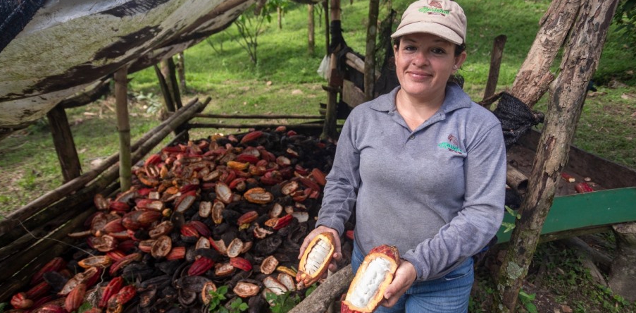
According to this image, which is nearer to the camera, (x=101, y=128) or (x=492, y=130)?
(x=492, y=130)

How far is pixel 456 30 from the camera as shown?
1.31 meters

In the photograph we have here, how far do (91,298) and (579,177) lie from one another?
413 cm

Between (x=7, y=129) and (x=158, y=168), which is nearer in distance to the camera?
(x=7, y=129)

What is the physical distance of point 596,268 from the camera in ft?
10.1

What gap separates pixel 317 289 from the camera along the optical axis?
1.88 metres

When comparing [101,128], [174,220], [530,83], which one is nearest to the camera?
[530,83]

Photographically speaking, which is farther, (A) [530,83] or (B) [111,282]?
(B) [111,282]

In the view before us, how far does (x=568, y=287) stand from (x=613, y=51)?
7280 millimetres

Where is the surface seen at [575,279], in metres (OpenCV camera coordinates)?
(2.07, 0.99, 2.98)

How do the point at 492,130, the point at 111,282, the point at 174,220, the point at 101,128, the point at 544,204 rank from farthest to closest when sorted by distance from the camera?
the point at 101,128
the point at 174,220
the point at 111,282
the point at 544,204
the point at 492,130

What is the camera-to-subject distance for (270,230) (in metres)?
3.00

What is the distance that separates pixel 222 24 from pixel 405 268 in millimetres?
2821

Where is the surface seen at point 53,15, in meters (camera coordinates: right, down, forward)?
(-0.97, -0.52, 1.38)

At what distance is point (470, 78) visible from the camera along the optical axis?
7.70 meters

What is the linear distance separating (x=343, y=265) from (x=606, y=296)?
208 centimetres

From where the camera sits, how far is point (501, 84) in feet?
23.4

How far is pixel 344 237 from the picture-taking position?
115 inches

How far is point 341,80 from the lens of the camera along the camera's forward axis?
181 inches

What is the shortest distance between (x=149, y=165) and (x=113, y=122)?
13.8 ft

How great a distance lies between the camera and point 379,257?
1.33m

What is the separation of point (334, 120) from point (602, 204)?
2972 millimetres

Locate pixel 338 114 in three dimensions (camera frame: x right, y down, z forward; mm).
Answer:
(273, -559, 4995)
